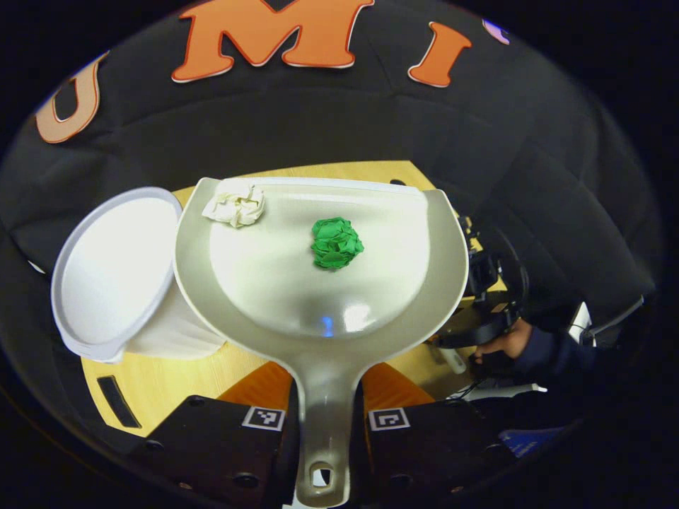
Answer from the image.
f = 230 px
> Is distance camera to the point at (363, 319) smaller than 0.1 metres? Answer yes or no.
No
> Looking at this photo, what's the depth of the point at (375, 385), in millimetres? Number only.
91
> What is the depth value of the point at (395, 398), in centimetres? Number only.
7.9
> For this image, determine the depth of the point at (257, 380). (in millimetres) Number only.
90
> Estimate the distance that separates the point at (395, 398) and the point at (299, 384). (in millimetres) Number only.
46
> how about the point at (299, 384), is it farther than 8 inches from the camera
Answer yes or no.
No
